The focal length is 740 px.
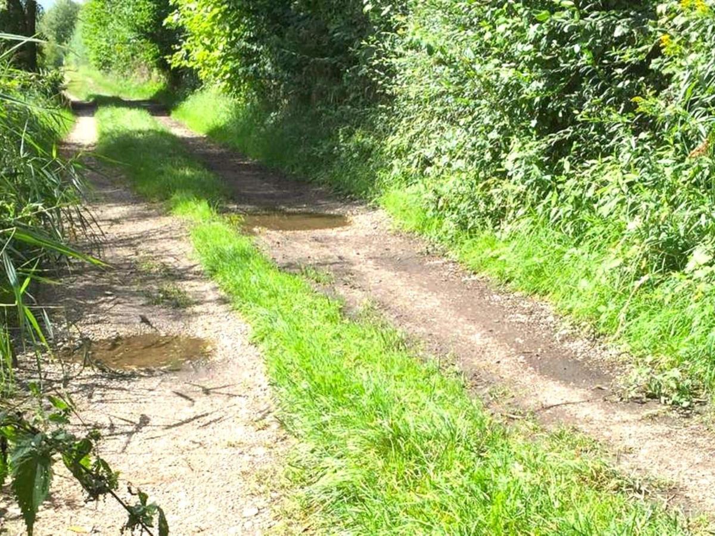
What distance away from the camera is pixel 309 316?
520 cm

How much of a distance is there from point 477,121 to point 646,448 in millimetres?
4436

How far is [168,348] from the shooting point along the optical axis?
5.11m

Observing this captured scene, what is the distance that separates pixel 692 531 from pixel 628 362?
182 cm

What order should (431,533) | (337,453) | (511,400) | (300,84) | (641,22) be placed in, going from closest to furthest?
(431,533)
(337,453)
(511,400)
(641,22)
(300,84)

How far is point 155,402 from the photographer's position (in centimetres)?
426

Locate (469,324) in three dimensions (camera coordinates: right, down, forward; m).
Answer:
(0.82, 0.42, 5.48)

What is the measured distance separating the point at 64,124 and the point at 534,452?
4.10 metres

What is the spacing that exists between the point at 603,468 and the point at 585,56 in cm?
387

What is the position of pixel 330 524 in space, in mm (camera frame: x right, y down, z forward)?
(-106, 1028, 2984)

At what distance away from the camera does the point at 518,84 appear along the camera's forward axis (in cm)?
678

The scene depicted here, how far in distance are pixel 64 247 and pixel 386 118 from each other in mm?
8620

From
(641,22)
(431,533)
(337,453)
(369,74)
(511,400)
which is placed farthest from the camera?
(369,74)

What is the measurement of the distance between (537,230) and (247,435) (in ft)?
11.4

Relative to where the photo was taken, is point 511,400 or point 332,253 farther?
point 332,253

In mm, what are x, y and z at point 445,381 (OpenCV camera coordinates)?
(494, 634, 4156)

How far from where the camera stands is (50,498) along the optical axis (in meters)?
3.29

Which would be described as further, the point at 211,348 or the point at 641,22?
the point at 641,22

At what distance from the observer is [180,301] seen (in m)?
5.91

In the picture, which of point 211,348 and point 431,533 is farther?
point 211,348

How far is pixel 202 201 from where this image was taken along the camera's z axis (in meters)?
9.13

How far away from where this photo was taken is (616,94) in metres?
6.23

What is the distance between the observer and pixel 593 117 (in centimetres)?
618
